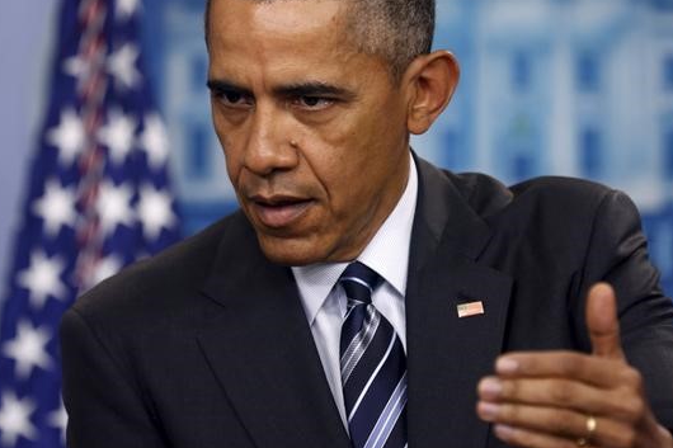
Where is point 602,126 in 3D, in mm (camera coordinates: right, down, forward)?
(781, -287, 8178)

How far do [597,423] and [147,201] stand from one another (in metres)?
4.71

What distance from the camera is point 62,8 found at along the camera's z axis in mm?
7850

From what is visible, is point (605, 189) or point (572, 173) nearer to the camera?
point (605, 189)

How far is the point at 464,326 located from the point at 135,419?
1.74 feet

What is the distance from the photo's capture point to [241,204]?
4197 millimetres

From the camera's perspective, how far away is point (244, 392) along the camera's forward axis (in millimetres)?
4277

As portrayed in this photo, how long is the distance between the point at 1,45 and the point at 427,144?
53.5 inches

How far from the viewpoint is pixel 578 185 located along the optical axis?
459 centimetres

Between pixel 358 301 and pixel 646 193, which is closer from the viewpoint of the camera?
pixel 358 301

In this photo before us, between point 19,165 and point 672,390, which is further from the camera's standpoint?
point 19,165

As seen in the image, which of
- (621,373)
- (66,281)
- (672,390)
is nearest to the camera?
(621,373)

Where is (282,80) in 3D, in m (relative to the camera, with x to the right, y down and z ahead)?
(-0.08, -0.21, 3.99)

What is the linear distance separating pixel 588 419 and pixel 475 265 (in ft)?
4.19

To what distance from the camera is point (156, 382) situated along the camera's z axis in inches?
170

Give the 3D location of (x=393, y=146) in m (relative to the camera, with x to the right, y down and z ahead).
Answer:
(0.09, -0.12, 4.39)

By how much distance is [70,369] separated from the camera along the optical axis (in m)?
4.46

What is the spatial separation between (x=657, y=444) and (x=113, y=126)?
4.66 m

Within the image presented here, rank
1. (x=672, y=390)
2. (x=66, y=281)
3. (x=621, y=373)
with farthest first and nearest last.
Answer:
(x=66, y=281)
(x=672, y=390)
(x=621, y=373)

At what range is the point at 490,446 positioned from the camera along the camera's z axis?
412cm

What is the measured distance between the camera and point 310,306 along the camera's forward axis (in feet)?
14.7

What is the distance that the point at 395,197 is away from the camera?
456cm

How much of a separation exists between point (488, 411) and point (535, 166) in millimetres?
5087
